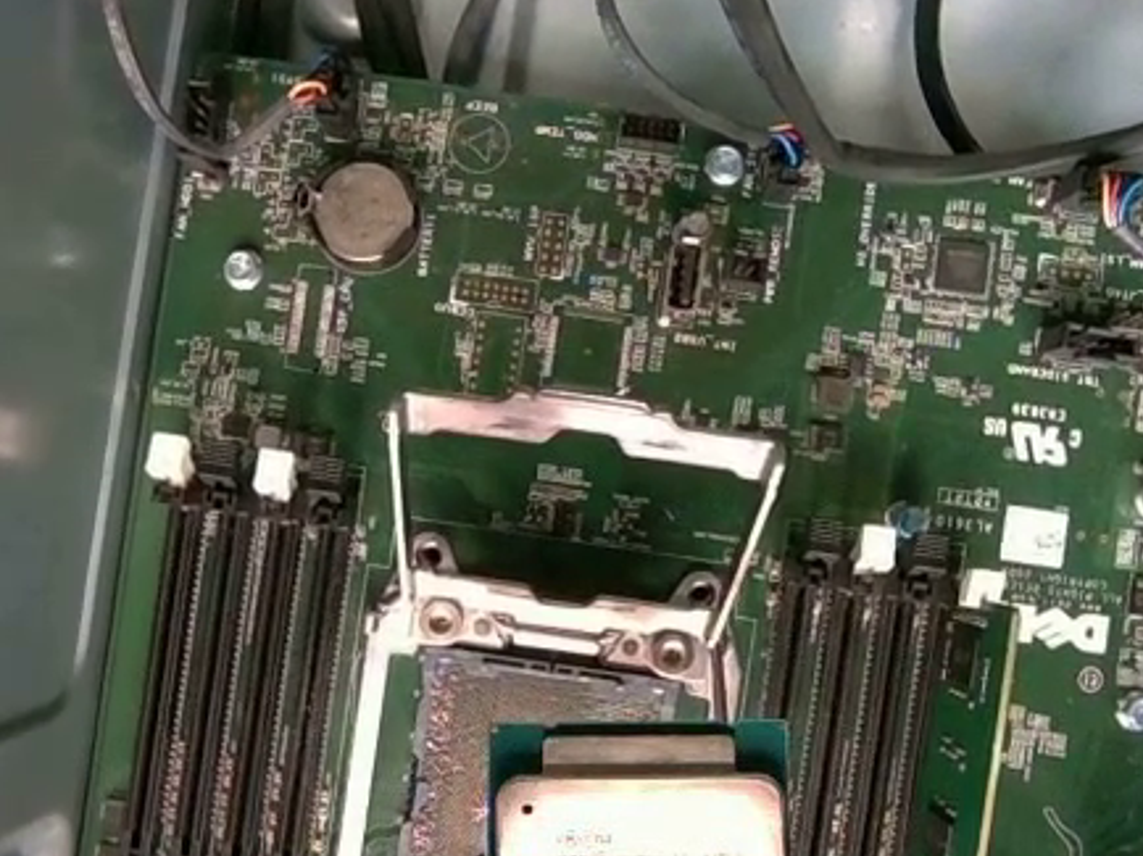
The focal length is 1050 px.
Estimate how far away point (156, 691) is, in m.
0.210
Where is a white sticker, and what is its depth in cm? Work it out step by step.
Location: (1033, 533)
Edges: (1002, 532), (1067, 542)
Apparent size = √((1067 − 1002)² + (542 − 532)²) = 66 px
Physical size ≈ 1.4 cm
Distance = focal length × physical size ÷ apparent size = 1050 × 1.4 ÷ 66 = 22.3 cm
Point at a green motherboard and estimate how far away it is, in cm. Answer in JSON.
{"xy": [981, 393], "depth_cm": 21.4}
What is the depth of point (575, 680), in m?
0.208
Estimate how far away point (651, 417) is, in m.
0.210
